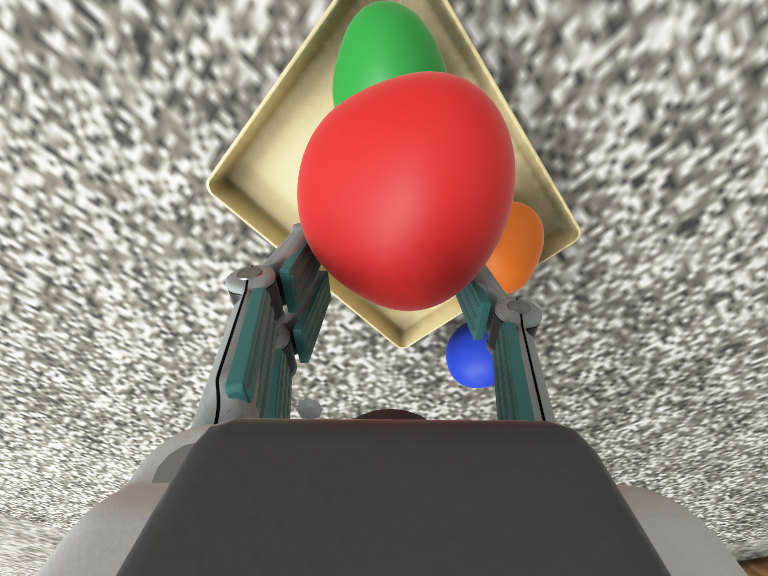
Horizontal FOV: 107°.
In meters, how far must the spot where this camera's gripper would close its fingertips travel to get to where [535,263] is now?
0.163

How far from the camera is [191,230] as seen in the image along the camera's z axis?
0.302 m

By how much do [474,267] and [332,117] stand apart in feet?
0.205

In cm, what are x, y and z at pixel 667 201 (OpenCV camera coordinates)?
(27.3, -8.3, 27.5)

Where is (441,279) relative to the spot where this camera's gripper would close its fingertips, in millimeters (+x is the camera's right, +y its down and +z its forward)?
(15, 1, -50)

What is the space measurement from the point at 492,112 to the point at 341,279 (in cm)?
6.7

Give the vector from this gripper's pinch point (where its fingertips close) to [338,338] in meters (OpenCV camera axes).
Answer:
(-0.063, 0.071, 0.249)

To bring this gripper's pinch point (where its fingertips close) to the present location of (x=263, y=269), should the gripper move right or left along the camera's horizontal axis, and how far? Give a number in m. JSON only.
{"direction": "left", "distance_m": 0.041}

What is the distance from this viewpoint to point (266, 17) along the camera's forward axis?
0.209 meters

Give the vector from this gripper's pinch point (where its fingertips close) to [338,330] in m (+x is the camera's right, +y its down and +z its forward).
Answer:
(-0.062, 0.059, 0.241)

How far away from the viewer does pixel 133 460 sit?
57.6 centimetres

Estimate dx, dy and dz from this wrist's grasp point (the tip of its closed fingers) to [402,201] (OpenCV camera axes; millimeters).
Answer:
(3, -18, -61)

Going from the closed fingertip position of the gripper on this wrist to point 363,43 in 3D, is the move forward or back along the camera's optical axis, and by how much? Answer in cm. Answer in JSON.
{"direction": "forward", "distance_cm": 3.0}

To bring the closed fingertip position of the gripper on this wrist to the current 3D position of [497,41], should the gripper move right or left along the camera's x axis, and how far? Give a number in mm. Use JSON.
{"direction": "right", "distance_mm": 83}

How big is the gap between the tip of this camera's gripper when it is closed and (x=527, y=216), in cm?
15.7

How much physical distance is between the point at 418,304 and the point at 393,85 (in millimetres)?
62

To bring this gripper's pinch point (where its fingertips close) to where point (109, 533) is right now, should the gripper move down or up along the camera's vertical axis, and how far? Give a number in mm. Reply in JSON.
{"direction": "down", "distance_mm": 32}

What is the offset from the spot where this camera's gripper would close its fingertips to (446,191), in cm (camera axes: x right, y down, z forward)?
(1.3, -2.0, -6.3)

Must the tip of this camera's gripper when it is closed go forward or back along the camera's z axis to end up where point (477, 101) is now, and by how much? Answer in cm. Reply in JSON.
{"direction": "back", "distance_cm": 6.1}

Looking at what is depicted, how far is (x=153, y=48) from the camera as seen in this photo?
220 millimetres
